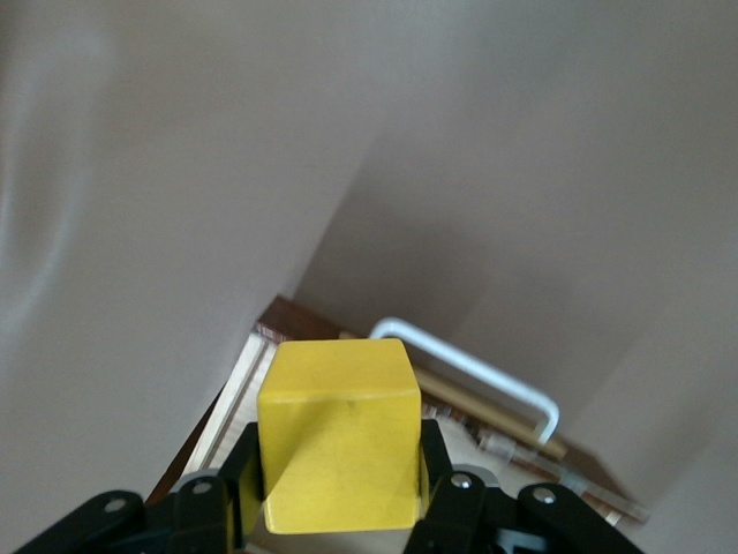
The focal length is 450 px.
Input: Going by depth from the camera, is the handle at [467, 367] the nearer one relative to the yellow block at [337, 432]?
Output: nope
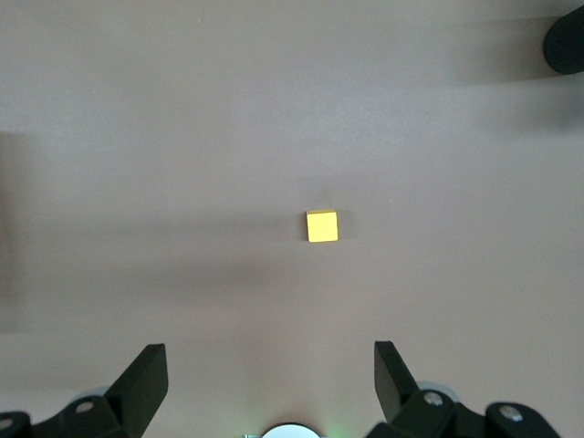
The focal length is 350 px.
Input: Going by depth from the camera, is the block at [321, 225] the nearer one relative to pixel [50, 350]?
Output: yep
